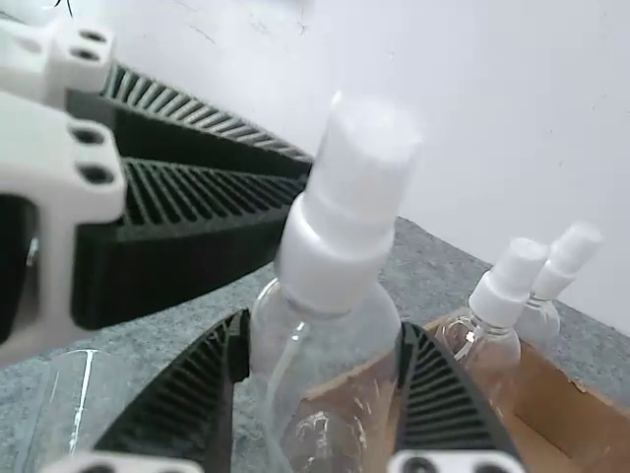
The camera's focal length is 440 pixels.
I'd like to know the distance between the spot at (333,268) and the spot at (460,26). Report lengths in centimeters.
Around 44.3 cm
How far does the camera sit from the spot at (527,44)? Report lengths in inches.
Around 16.3 in
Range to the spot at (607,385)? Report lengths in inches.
Around 14.0 in
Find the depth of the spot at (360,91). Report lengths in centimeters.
Around 54.8 cm
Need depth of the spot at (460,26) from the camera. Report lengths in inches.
Around 17.7 in
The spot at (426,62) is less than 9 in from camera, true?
No
